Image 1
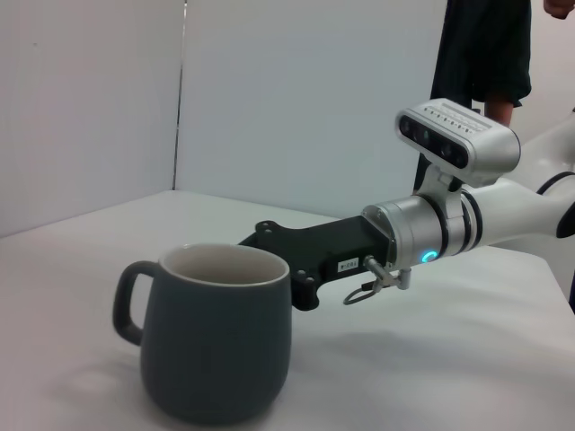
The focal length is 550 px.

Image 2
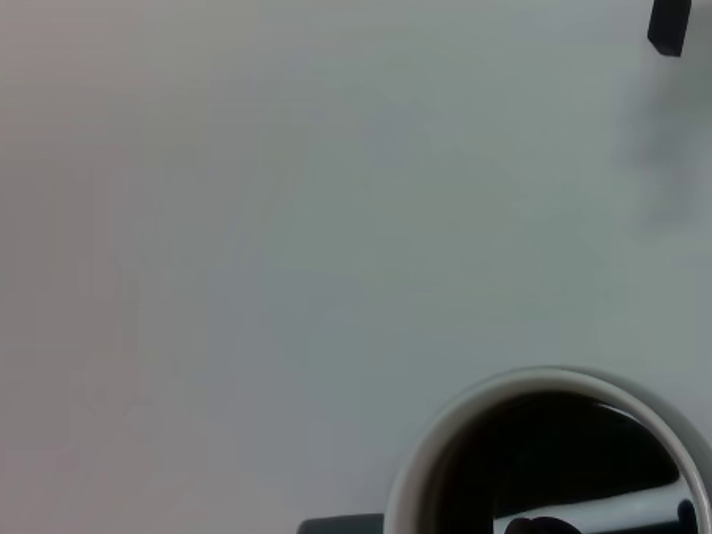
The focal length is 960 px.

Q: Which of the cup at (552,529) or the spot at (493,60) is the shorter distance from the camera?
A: cup at (552,529)
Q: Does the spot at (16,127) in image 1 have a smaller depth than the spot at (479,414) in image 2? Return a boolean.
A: False
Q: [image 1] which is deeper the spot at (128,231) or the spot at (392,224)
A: spot at (128,231)
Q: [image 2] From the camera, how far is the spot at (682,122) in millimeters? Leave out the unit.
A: 334
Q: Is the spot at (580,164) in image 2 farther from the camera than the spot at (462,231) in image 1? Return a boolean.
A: False
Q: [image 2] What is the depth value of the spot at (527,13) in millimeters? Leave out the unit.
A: 363
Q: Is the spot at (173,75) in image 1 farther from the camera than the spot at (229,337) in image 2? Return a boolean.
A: True
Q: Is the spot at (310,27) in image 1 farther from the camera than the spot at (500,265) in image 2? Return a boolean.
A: True
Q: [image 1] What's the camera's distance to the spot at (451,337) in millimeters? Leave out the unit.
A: 488
